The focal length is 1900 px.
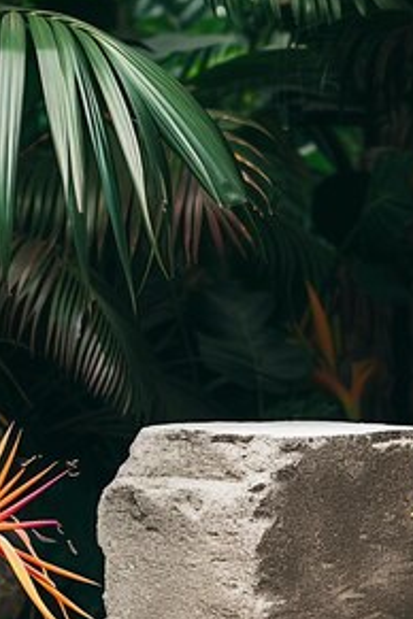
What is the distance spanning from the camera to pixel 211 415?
5.49 metres

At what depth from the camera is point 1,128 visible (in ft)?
12.5

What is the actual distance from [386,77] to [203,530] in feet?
7.00

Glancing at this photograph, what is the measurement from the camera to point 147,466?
4.08 metres

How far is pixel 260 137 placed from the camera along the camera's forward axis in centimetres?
562

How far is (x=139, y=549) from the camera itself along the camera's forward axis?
13.2 feet

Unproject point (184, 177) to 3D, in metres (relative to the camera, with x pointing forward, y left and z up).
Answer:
(5.08, 0.06, 0.35)

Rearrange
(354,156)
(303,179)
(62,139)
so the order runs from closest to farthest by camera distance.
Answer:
(62,139), (303,179), (354,156)

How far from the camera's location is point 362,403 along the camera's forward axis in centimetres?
611

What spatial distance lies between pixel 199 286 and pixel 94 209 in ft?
2.97

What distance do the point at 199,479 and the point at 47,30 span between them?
1.01 meters

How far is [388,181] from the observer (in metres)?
5.66

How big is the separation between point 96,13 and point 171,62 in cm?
61

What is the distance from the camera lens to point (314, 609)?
3934 millimetres

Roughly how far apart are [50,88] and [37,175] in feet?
3.97

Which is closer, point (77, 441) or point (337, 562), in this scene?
point (337, 562)

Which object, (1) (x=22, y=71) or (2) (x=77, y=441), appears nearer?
(1) (x=22, y=71)

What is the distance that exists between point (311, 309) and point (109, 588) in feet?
6.76

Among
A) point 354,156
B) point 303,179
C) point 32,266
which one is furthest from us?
point 354,156

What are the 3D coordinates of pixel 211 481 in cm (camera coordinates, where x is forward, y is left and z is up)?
(394, -1, -36)

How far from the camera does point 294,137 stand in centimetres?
660

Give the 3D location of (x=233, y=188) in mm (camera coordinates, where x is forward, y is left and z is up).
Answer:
(3912, -55, 249)
